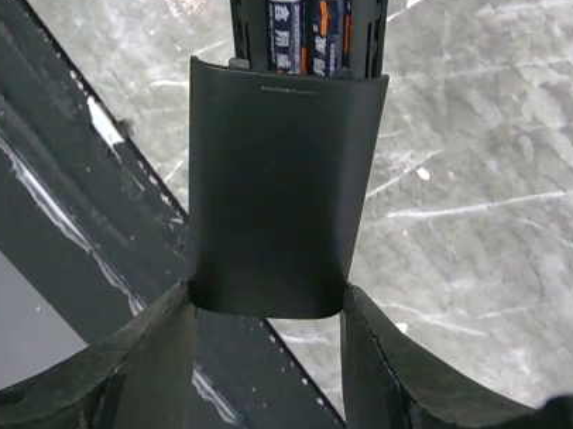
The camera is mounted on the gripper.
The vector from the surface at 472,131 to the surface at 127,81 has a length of 193 mm.
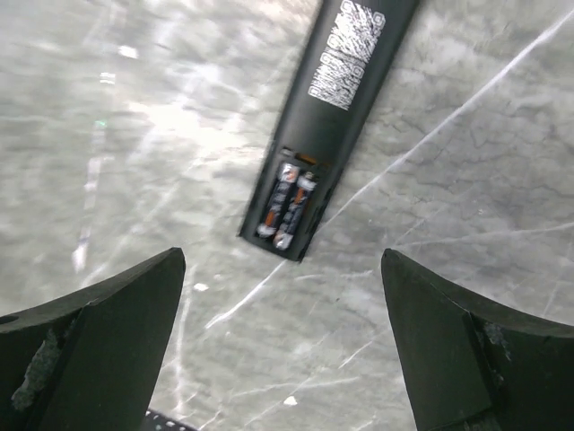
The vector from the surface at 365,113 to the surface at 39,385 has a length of 149 mm.
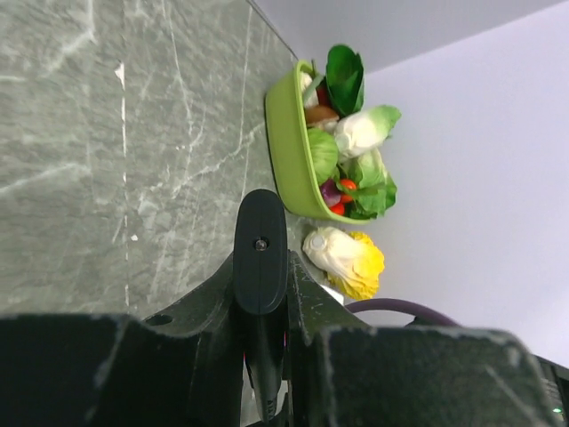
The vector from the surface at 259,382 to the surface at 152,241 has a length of 240 mm.
